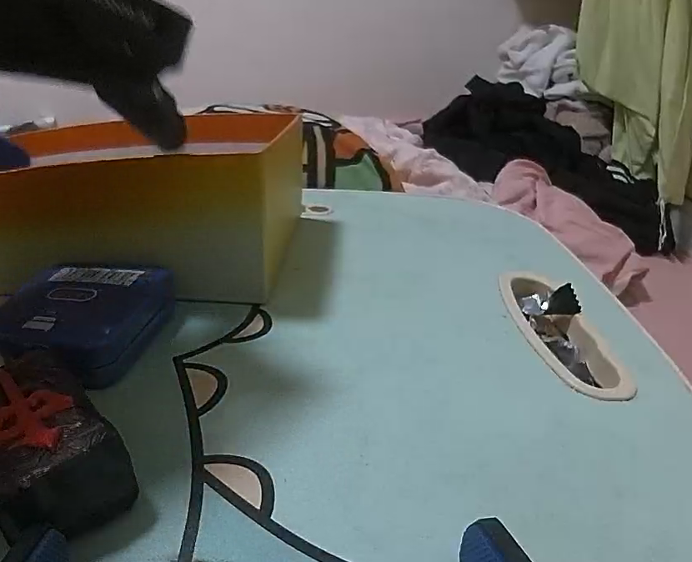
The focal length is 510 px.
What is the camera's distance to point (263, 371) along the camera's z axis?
0.180m

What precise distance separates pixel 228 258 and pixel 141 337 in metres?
0.052

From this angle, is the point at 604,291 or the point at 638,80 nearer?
the point at 604,291

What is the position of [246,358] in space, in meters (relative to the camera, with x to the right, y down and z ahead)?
(-0.037, 0.029, 0.186)

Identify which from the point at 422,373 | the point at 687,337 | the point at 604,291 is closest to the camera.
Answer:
the point at 422,373

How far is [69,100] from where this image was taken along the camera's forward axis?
137.0cm

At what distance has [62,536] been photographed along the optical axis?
0.303ft

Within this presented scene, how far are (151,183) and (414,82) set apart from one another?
4.365 ft

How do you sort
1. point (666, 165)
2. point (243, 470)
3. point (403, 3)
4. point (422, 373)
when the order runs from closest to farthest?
1. point (243, 470)
2. point (422, 373)
3. point (666, 165)
4. point (403, 3)

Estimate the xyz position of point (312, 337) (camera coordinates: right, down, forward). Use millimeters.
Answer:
(-13, 22, 202)

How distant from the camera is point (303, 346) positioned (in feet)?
0.645

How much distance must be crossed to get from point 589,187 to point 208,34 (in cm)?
106.6

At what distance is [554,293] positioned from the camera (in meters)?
0.242

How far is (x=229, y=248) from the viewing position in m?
0.212

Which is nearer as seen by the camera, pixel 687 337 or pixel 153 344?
pixel 153 344

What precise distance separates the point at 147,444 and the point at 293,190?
0.170 m

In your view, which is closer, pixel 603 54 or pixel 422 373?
pixel 422 373

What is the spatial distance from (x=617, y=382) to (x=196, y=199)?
0.187 meters

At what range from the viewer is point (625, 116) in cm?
102.9

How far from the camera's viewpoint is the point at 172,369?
6.97 inches

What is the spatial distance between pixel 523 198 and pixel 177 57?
0.706m

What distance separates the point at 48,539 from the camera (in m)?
0.085

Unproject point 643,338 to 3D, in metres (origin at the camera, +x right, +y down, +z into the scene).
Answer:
(0.149, 0.021, 0.225)
